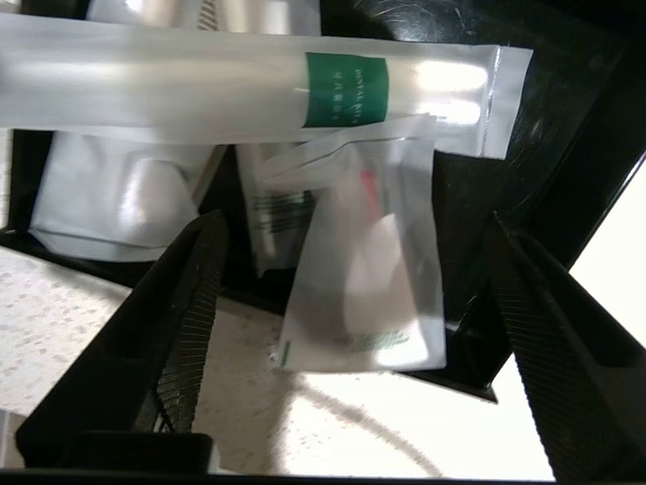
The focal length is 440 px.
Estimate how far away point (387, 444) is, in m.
0.25
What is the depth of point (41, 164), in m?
0.16
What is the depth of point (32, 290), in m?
0.22
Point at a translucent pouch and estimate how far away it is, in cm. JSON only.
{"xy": [206, 87], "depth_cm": 13.4}
